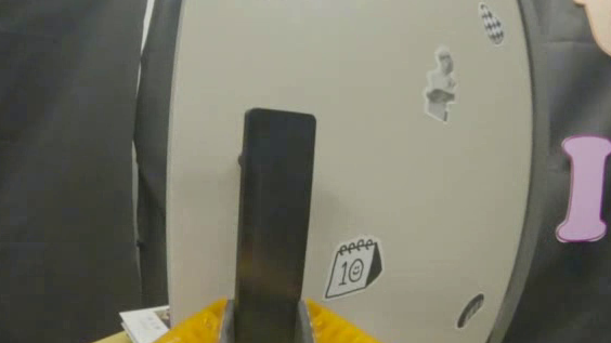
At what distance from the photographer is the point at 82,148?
1061 millimetres

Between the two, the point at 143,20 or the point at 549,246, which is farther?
the point at 143,20

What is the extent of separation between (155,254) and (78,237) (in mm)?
346

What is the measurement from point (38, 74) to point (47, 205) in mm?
523

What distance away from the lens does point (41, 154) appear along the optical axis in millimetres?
918

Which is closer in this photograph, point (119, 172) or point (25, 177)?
point (25, 177)

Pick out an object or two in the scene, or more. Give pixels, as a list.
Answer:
- shoe cabinet door [392, 154]
- black vertical bar handle [275, 209]

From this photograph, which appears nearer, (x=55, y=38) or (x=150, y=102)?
(x=55, y=38)

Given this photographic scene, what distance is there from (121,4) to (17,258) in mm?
1193

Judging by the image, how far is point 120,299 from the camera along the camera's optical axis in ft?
3.890

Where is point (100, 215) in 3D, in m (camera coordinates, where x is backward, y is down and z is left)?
(-1.125, 0.193, 0.754)

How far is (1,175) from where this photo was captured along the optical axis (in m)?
0.786

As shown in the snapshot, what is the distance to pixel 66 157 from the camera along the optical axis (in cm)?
100.3

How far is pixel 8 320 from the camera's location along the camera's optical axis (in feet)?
2.430

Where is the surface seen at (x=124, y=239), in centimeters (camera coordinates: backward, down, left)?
(-121.8, 31.4, 70.7)

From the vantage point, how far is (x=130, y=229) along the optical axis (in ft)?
4.095

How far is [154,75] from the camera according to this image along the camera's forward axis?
1.275 metres

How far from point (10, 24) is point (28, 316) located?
3.855 feet
